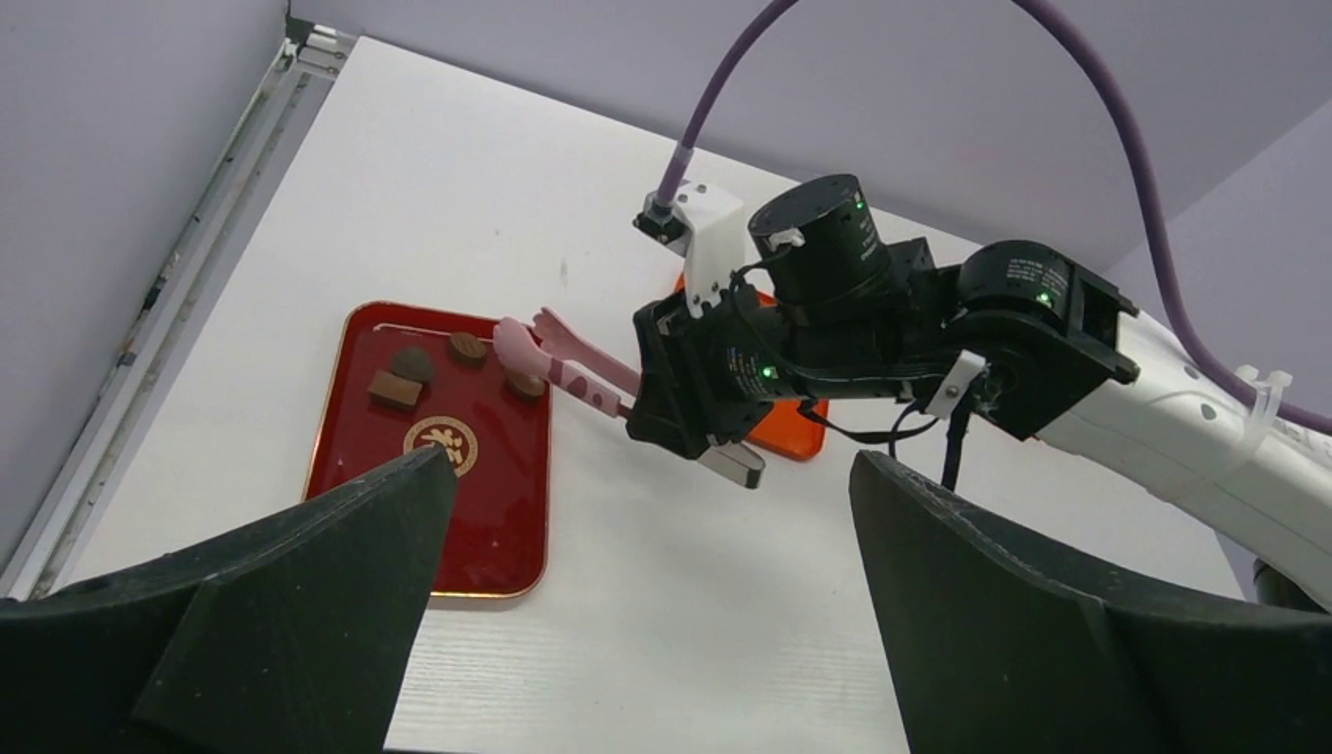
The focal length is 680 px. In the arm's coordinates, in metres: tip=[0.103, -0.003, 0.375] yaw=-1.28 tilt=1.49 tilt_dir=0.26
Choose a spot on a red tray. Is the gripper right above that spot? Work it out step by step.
Red tray: pixel (468, 417)
Going straight down, the gripper lands at: (470, 710)
Gap right in the picture ≈ -0.040 m
Gap up in the picture ≈ 0.215 m
Picture right, in the arm's axes = (cos(yaw), sin(yaw)) = (cos(-1.28), sin(-1.28)) = (0.287, -0.958)
Picture up, in the arm's axes = (-sin(yaw), cos(yaw)) = (0.958, 0.287)
Move = gap right × picture right + gap up × picture up = -0.040 × (0.287, -0.958) + 0.215 × (0.958, 0.287) = (0.194, 0.100) m
Target = tip + move = (0.103, -0.003) + (0.194, 0.100) = (0.297, 0.097) m
Distance to move = √(0.194² + 0.100²) = 0.218 m
Lined up (within 0.02 m)? 0.218 ≥ 0.02, so no
